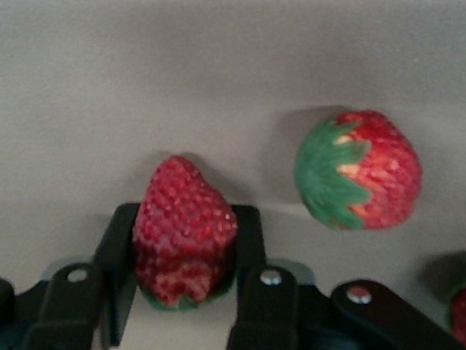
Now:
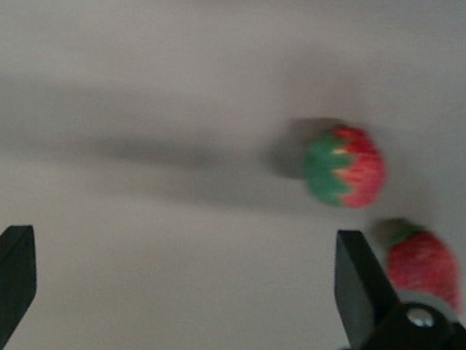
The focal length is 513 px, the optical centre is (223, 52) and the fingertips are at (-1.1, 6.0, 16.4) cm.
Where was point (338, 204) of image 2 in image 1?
[353, 225]
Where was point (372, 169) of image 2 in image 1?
[398, 162]
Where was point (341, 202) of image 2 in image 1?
[357, 222]
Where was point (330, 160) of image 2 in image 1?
[333, 154]
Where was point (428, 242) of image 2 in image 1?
out of view
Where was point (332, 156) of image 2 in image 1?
[335, 147]
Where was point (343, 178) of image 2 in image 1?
[355, 179]
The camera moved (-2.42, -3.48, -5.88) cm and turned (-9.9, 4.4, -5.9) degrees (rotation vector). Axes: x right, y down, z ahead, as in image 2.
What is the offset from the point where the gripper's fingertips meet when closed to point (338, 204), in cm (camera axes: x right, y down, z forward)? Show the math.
Same point in image 1: (353, 225)
Lens distortion: small
With the camera's turn undone = (353, 225) rotated by (9.9, -4.4, 5.9) degrees = (294, 139)
Parallax in y = 139 - 204 = -65 px
Pixels from centre = 139 - 52 = 87 px
Depth = (focal length · move down - pixels from centre · move ahead) / parallax = (513 · (-3.48) - 87 · (-5.88)) / (-65) = (-1785.24 - (-511.56)) / (-65) = -1273.68 / (-65) = 19.6 cm
Right of the camera = (x - centre x) · depth / focal length = (338 - 223) · 19.6 / 513 = 4.4 cm
Down from the camera = (y - centre y) · depth / focal length = (204 - 52) · 19.6 / 513 = 5.8 cm
Offset = (right, down, depth) - fingertips = (4.4, 5.8, 19.6) - (-1.1, 6.0, 16.4) = (5.5, -0.2, 3.2) cm
Between the fingers? no
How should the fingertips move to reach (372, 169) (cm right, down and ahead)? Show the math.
Same point in image 1: (398, 162)
Lens distortion: small
With the camera's turn undone = (398, 162) rotated by (9.9, -4.4, 5.9) degrees = (344, 85)
Parallax in y = 85 - 169 = -84 px
Pixels from centre = 85 - 52 = 33 px
Depth = (focal length · move down - pixels from centre · move ahead) / parallax = (513 · (-3.48) - 33 · (-5.88)) / (-84) = (-1785.24 - (-194.04)) / (-84) = -1591.2 / (-84) = 18.9 cm
Right of the camera = (x - centre x) · depth / focal length = (372 - 223) · 18.9 / 513 = 5.5 cm
Down from the camera = (y - centre y) · depth / focal length = (169 - 52) · 18.9 / 513 = 4.3 cm
Offset = (right, down, depth) - fingertips = (5.5, 4.3, 18.9) - (-1.1, 6.0, 16.4) = (6.6, -1.7, 2.5) cm
Between the fingers? no
